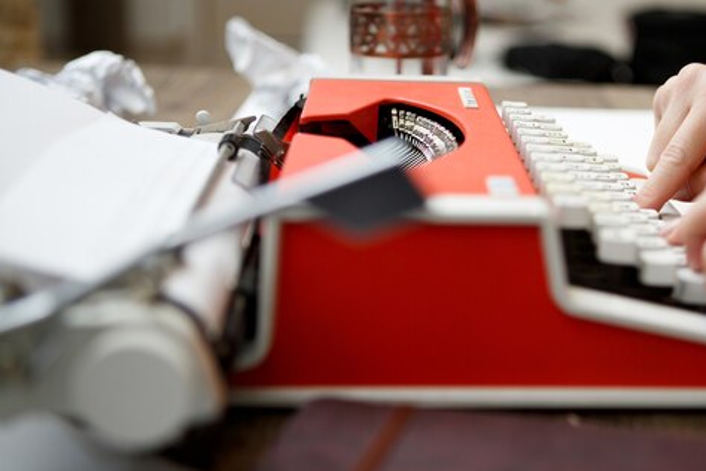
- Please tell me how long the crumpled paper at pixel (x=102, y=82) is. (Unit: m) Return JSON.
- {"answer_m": 0.11}
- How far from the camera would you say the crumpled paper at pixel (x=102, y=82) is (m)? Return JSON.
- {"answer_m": 1.24}
